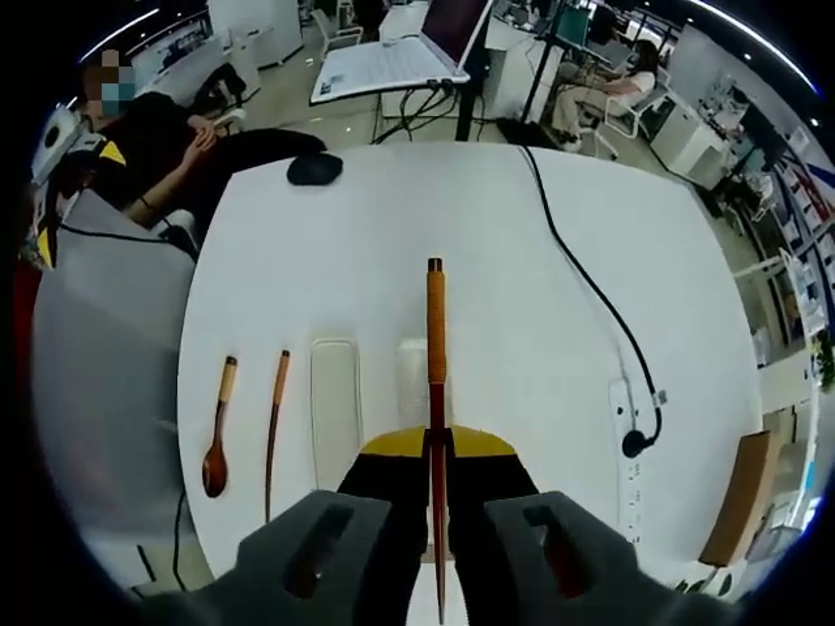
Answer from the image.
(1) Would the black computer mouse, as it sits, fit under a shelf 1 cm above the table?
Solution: No.
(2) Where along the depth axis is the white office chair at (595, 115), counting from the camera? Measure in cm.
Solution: 138.4 cm.
